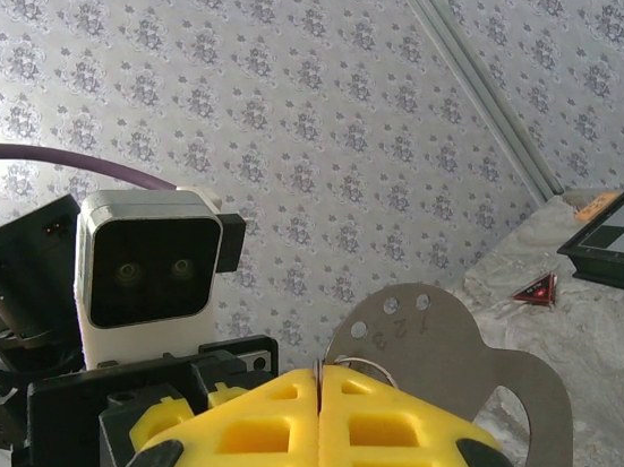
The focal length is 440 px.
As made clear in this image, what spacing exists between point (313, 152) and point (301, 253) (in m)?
0.17

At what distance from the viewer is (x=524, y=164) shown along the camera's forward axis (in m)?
0.81

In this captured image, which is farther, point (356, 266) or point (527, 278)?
point (356, 266)

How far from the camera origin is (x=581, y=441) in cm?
37.3

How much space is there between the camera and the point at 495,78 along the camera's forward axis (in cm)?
76.2

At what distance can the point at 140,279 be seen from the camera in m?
0.15

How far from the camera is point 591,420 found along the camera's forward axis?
0.38 metres

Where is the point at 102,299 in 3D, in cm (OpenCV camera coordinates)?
(-7.0, 2.2, 14.8)

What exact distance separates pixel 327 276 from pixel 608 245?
1.354 feet

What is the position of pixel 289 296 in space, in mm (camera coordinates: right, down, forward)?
(-38, 107, 751)

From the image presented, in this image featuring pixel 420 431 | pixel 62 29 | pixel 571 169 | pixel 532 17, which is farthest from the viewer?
pixel 571 169

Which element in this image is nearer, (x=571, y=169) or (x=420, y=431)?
(x=420, y=431)

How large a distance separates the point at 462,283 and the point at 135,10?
2.222 ft

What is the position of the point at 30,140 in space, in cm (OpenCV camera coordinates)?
(-42.4, -14.0, 65.8)

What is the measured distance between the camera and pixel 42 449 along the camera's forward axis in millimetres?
139

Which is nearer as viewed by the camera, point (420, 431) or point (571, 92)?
point (420, 431)

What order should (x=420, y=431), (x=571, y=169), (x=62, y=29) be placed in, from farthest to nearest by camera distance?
(x=571, y=169) → (x=62, y=29) → (x=420, y=431)

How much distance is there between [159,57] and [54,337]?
0.59m

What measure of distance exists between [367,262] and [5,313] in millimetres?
622

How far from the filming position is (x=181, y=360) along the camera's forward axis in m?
0.16

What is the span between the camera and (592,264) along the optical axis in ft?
1.67

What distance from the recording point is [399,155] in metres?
0.77

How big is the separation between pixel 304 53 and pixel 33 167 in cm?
46.0
